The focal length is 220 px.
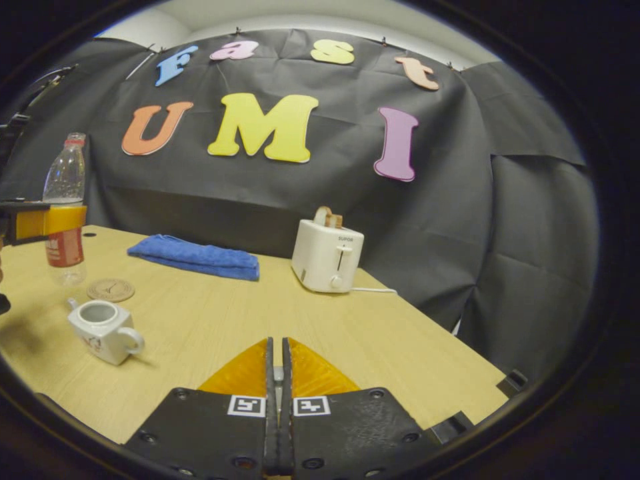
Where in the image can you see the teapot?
[103,329]

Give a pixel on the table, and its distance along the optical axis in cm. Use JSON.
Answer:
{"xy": [225, 320], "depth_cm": 28.5}

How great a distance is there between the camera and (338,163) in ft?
2.07

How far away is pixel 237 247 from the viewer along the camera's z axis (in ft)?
2.21

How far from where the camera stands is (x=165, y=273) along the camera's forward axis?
1.239 feet

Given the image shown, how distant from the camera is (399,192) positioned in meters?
0.65

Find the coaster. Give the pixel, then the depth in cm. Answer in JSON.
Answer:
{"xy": [111, 289], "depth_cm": 22.4}

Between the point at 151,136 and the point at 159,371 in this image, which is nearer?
the point at 159,371

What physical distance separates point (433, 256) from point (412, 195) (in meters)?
0.25

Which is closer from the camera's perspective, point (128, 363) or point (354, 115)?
point (128, 363)

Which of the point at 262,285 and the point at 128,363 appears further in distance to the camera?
the point at 262,285

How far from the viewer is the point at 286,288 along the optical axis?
47.5cm

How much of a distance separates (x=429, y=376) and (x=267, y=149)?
75.6 centimetres

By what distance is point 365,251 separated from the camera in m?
0.72

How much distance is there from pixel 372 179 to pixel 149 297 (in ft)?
2.22

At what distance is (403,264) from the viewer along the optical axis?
69.8 centimetres

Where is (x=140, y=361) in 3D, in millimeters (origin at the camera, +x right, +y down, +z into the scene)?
(-186, 153, 132)

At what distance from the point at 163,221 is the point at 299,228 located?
470 mm

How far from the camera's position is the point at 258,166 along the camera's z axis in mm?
624

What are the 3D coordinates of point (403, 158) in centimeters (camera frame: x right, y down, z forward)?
(28.5, -29.9, 62.1)
